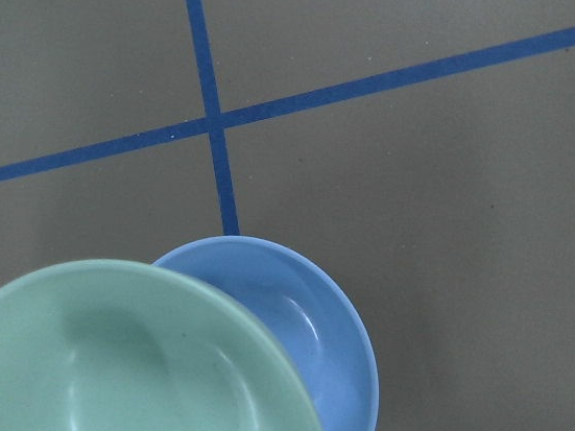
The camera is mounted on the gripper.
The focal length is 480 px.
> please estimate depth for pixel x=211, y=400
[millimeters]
about 193 mm
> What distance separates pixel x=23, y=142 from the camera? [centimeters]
about 32.4 cm
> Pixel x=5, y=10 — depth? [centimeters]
about 33.1 cm
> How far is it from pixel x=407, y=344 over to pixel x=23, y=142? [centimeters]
about 27.9 cm
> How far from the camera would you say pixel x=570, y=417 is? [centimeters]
about 24.8 cm
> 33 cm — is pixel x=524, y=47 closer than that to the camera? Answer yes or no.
yes
